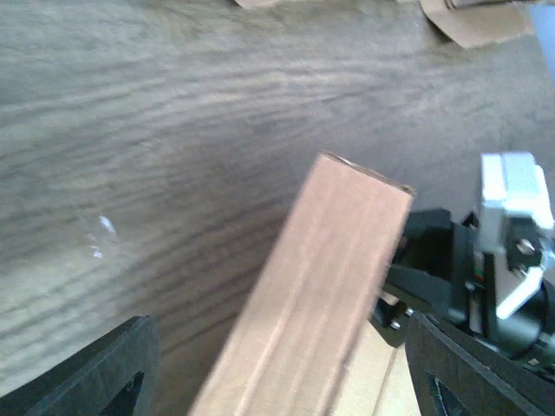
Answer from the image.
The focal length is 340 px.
How far apart are point (x=53, y=166) and point (x=174, y=59) in real space, point to point? In cm, please. Digits only. 10.4
Can you tell me which is farther away, point (x=174, y=59) or point (x=53, y=166)? point (x=174, y=59)
need distance point (x=127, y=113) to point (x=50, y=235)
In cm, please. Digits only. 8.4
please estimate depth for point (x=300, y=156)
In cm, please. Digits only. 26.6
